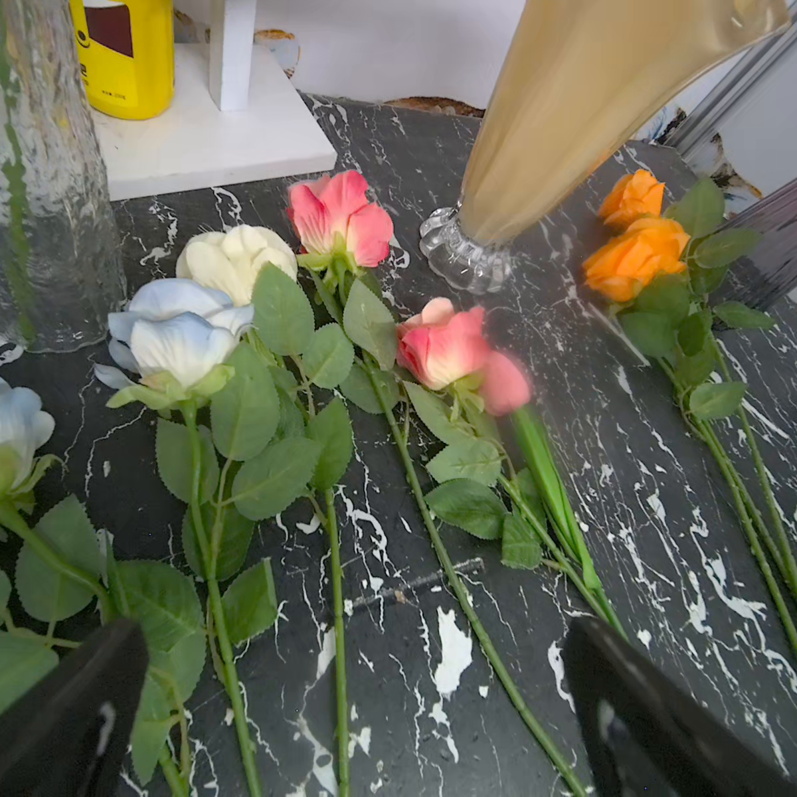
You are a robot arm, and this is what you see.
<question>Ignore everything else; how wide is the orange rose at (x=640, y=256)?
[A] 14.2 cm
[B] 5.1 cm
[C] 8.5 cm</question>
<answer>B</answer>
